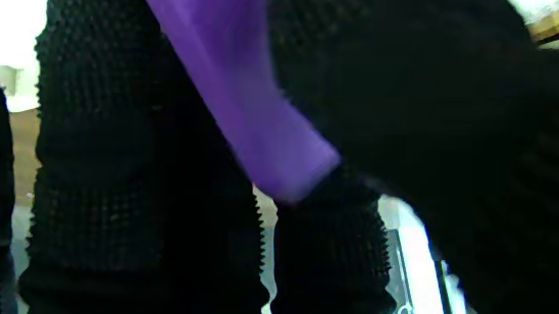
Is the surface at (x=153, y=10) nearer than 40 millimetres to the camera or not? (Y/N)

N

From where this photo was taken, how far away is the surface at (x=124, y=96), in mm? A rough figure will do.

82 millimetres, roughly.

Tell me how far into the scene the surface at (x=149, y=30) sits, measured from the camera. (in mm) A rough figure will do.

The surface at (x=149, y=30) sits about 84 millimetres away.

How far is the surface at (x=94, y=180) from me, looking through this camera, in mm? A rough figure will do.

82 millimetres, roughly.

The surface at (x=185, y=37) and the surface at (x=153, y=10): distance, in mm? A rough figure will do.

The distance is about 7 millimetres.

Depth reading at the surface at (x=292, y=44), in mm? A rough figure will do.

75 millimetres.

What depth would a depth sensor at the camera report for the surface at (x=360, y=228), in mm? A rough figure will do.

Somewhere near 125 millimetres.

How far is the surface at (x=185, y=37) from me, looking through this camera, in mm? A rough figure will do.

Around 87 millimetres.

